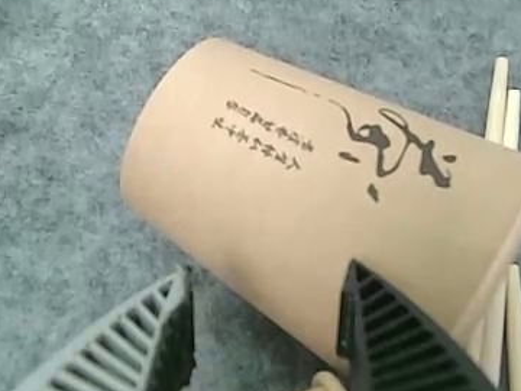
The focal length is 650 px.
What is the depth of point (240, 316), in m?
0.192
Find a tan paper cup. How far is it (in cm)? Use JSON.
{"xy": [275, 171], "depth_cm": 14.4}
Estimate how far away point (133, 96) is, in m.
0.221
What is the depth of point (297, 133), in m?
0.145
